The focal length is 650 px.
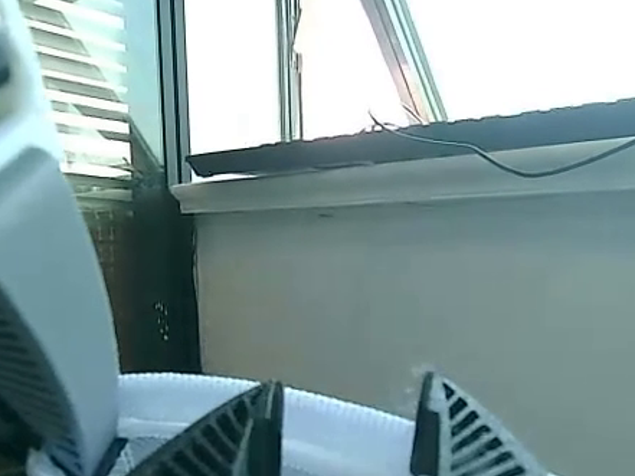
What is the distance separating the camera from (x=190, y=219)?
73.1 cm

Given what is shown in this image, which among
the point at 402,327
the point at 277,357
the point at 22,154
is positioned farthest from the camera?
the point at 277,357

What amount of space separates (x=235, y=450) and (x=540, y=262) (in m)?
0.375

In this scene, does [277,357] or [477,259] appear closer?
[477,259]

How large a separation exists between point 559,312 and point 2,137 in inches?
15.55

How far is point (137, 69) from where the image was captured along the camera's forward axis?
28.63 inches

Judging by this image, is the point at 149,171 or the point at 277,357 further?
the point at 149,171

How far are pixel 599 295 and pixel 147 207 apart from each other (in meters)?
0.488

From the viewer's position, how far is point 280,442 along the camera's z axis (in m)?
0.111

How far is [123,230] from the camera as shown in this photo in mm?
711

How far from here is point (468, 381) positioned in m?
0.485

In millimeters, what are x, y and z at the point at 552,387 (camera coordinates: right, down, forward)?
(161, 103, 438)

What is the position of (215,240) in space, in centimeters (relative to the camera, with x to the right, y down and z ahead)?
(-11.0, 0.3, 70.1)

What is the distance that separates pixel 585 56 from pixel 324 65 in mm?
320

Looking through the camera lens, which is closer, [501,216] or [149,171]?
[501,216]

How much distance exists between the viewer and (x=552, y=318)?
0.434 m

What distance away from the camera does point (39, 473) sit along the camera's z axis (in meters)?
0.129

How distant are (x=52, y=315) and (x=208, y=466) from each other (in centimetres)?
3.8

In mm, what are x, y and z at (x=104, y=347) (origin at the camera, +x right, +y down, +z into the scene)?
(-41, 21, 126)

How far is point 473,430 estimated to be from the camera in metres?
0.104

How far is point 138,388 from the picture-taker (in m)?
0.147

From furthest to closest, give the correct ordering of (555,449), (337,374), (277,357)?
1. (277,357)
2. (337,374)
3. (555,449)

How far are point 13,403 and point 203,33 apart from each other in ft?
2.225
